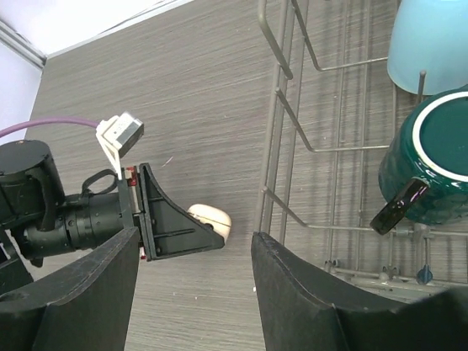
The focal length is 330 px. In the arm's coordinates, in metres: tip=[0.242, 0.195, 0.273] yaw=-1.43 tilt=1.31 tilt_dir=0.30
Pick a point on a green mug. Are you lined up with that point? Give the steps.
Green mug: pixel (423, 167)
Where the gripper would land if it went straight down: (319, 296)
Gap right in the picture: about 0.108 m
Gap up in the picture: about 0.071 m
Picture right, in the arm's axes = (cos(yaw), sin(yaw)) = (cos(-1.43), sin(-1.43)) = (0.140, -0.990)
Picture up, in the arm's axes = (-sin(yaw), cos(yaw)) = (0.990, 0.140)
Move = gap right * picture right + gap up * picture up = 0.108 * (0.140, -0.990) + 0.071 * (0.990, 0.140) = (0.085, -0.097) m
Target = tip + move = (0.242, 0.195) + (0.085, -0.097) = (0.327, 0.098) m
Length of the move = sqrt(0.085^2 + (-0.097)^2) = 0.129 m
Lined up (within 0.02 m)? 0.129 >= 0.02, so no
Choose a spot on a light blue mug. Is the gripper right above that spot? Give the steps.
Light blue mug: pixel (429, 35)
Where the gripper would land if it went straight down: (319, 296)
Gap right in the picture: about 0.137 m
Gap up in the picture: about 0.187 m
Picture right, in the arm's axes = (cos(yaw), sin(yaw)) = (cos(-1.43), sin(-1.43)) = (0.140, -0.990)
Picture up, in the arm's axes = (-sin(yaw), cos(yaw)) = (0.990, 0.140)
Move = gap right * picture right + gap up * picture up = 0.137 * (0.140, -0.990) + 0.187 * (0.990, 0.140) = (0.204, -0.109) m
Target = tip + move = (0.242, 0.195) + (0.204, -0.109) = (0.446, 0.086) m
Length of the move = sqrt(0.204^2 + (-0.109)^2) = 0.231 m
Lined up (within 0.02 m)? 0.231 >= 0.02, so no
